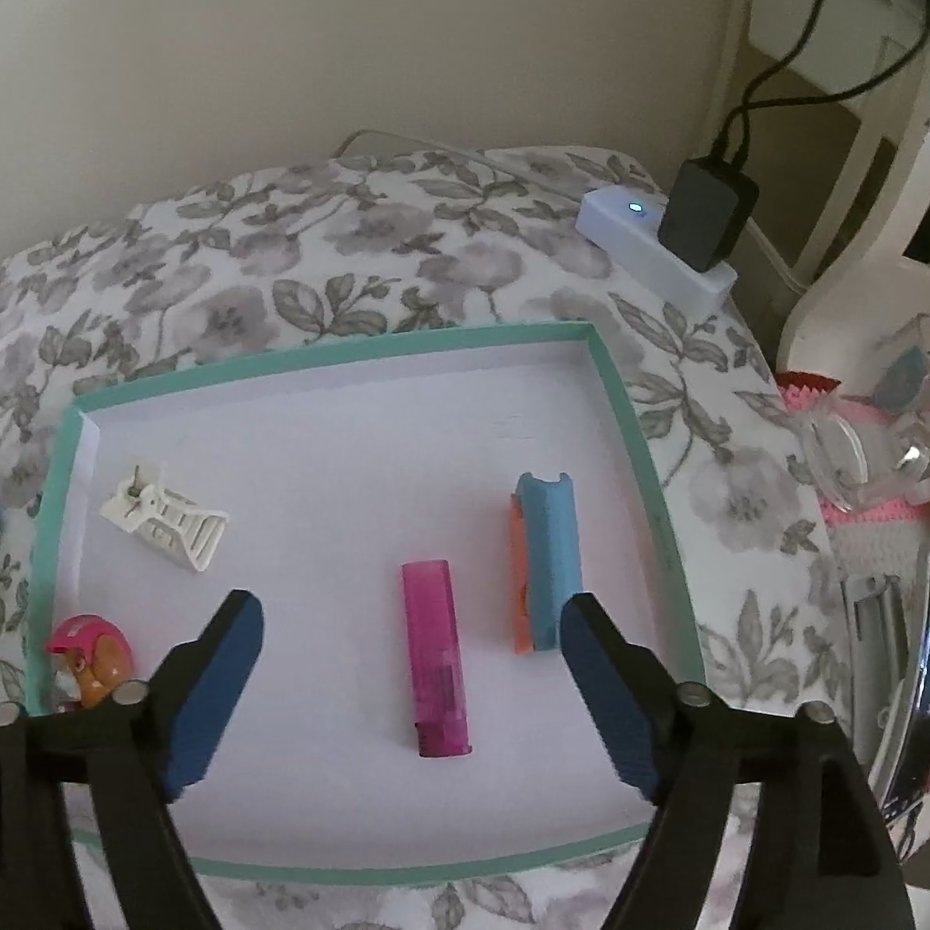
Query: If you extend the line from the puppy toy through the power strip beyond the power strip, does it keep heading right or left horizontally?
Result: right
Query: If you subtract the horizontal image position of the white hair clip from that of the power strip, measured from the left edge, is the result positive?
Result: yes
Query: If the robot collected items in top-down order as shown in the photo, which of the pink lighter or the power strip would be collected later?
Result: the pink lighter
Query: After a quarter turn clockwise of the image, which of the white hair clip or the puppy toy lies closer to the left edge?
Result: the puppy toy
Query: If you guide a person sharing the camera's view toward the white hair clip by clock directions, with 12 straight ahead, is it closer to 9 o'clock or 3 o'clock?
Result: 9 o'clock
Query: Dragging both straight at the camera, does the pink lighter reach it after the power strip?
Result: no
